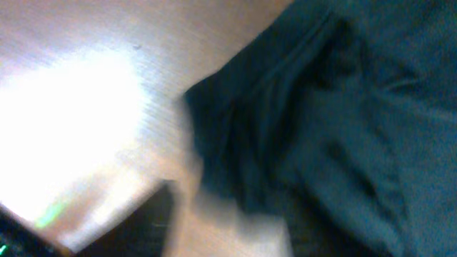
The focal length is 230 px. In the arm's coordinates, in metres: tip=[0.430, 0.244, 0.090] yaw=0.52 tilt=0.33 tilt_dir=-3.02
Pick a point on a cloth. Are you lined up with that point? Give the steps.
Cloth: at (323, 113)
Spot straight below the gripper: (264, 137)
Offset right in the picture ≈ 0.041 m
Offset up in the picture ≈ 0.024 m
Picture right, in the arm's axes = (cos(yaw), sin(yaw)) = (cos(0.52), sin(0.52)) = (0.868, 0.497)
Picture up, in the arm's axes = (-sin(yaw), cos(yaw)) = (-0.497, 0.868)
Move = offset right × picture right + offset up × picture up = 0.041 × (0.868, 0.497) + 0.024 × (-0.497, 0.868) = (0.024, 0.041) m
Target = tip + move = (0.430, 0.244) + (0.024, 0.041) = (0.454, 0.285) m
Length of the move = √(0.024² + 0.041²) = 0.048 m
Lined up (within 0.02 m)? 0.048 ≥ 0.02, so no
